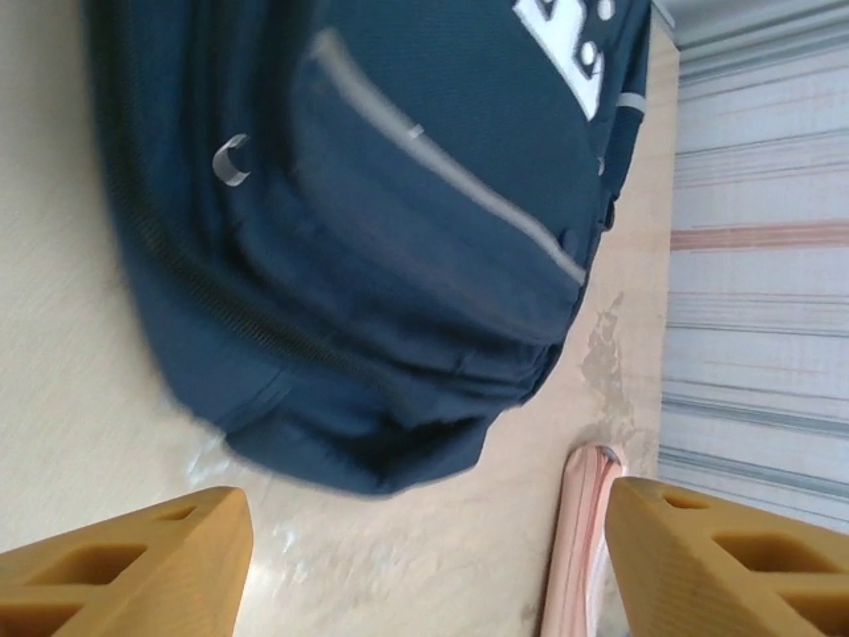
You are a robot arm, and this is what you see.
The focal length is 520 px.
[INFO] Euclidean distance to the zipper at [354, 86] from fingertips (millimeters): 145
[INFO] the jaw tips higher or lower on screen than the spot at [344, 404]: lower
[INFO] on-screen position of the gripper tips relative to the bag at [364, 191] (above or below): below
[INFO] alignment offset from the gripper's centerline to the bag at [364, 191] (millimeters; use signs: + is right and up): -21, +30
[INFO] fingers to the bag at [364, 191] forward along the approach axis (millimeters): 117
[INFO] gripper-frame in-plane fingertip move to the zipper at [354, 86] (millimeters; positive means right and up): -24, +65
